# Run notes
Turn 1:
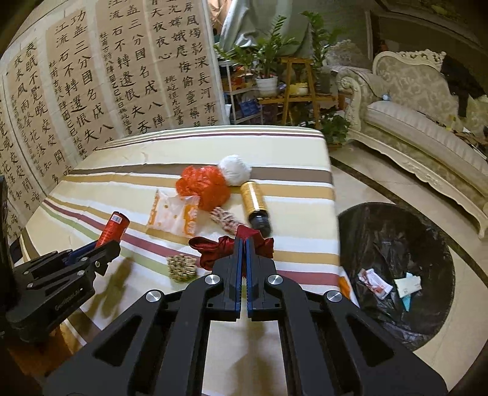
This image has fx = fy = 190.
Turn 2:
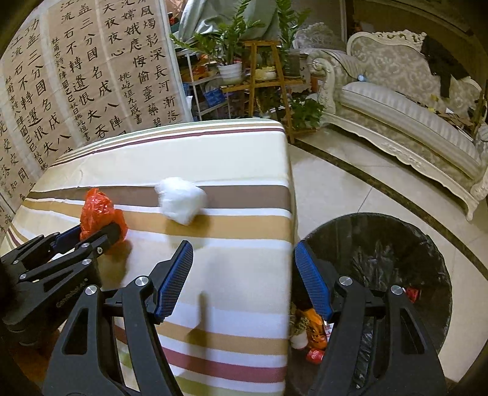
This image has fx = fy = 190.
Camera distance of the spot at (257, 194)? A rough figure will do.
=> 18cm
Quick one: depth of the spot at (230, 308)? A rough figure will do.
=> 11cm
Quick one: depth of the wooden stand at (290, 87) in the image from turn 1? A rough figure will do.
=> 107cm
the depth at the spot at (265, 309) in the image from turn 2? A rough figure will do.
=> 11cm
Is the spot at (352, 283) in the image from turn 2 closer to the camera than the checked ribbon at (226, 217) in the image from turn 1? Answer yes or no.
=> yes
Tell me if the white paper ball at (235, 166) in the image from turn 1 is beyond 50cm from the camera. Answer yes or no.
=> no
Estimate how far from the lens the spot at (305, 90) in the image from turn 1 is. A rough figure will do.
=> 107cm
